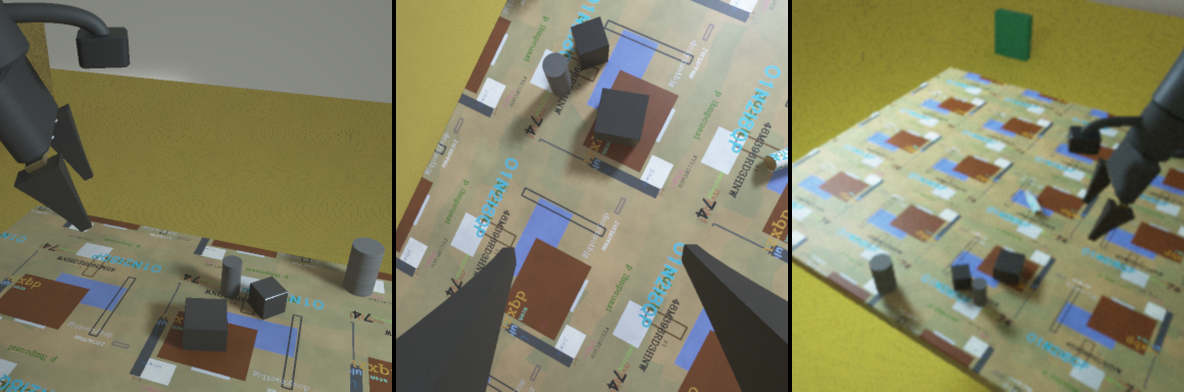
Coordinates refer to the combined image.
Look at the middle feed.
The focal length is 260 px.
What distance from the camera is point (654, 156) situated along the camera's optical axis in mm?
298

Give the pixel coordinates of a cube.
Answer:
[590, 43]

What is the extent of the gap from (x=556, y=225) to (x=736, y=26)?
0.302 meters

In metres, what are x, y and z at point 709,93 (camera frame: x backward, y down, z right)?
(-0.299, -0.115, 0.130)

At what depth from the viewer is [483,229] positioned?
300mm

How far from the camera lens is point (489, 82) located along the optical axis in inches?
11.94

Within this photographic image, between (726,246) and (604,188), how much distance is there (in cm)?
14.8

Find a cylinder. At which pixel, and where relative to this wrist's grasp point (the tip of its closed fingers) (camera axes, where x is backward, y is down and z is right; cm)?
[557,74], offset (-12.5, -14.9, -3.8)

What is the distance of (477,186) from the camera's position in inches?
11.85

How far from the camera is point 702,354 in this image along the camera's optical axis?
293mm

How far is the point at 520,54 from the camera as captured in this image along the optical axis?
0.303 meters

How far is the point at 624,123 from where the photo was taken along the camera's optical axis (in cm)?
26.6

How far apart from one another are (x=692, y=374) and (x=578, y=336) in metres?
0.131

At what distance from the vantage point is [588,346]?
295mm

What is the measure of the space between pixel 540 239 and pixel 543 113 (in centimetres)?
14.9

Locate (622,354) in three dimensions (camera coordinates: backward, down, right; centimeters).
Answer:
(-29.5, 18.0, 3.3)

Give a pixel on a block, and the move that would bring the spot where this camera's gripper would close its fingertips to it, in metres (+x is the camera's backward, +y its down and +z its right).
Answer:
(620, 116), offset (-0.139, -0.109, 0.026)
